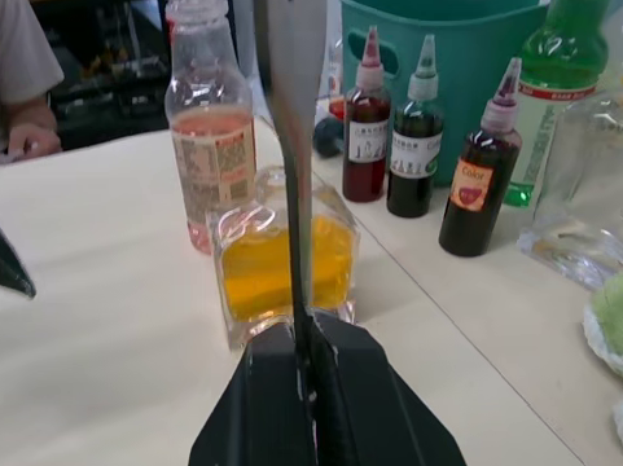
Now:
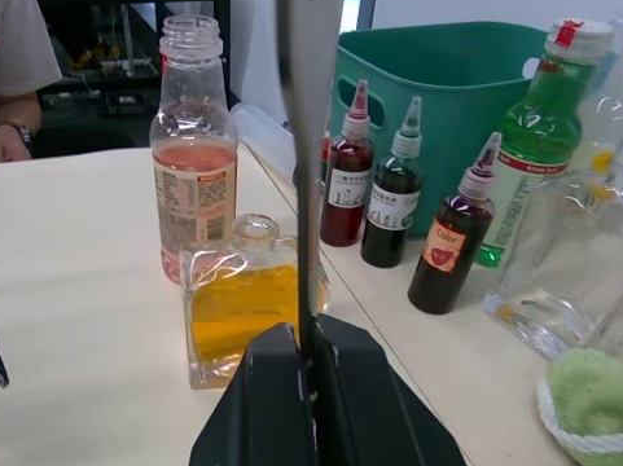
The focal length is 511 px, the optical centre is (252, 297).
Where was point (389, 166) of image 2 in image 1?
[407, 112]
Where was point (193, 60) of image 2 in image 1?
[200, 21]
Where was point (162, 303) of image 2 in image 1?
[193, 273]
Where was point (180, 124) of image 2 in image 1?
[194, 90]
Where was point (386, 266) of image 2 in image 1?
[414, 216]
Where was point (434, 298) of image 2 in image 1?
[466, 241]
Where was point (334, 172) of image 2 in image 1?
[352, 126]
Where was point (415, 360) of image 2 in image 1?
[452, 303]
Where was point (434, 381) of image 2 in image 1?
[474, 321]
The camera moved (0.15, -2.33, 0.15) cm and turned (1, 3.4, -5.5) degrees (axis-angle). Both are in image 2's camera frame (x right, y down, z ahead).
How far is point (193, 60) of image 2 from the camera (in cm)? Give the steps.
Same point in image 1: (200, 21)
Lens distortion: small
With the camera's turn undone = (200, 21) rotated by (-1, -3.4, 5.5) degrees = (196, 26)
Disparity in y = 26 - 60 = -34 px
Pixels from centre = 26 - 297 = -271 px
Depth = (focal length * move down - pixels from centre * move ahead) / disparity = (511 * (-2.33) - (-271) * 0.15) / (-34) = (-1190.63 - (-40.65)) / (-34) = -1149.98 / (-34) = 33.8 cm
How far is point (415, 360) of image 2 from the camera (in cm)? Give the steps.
Same point in image 1: (452, 303)
Lens distortion: small
With the camera's turn undone = (452, 303) rotated by (-1, -3.4, 5.5) degrees = (416, 329)
Disparity in y = 329 - 360 = -31 px
Pixels from centre = 329 - 297 = 32 px
Depth = (focal length * move down - pixels from centre * move ahead) / disparity = (511 * (-2.33) - 32 * 0.15) / (-31) = (-1190.63 - 4.8) / (-31) = -1195.43 / (-31) = 38.6 cm
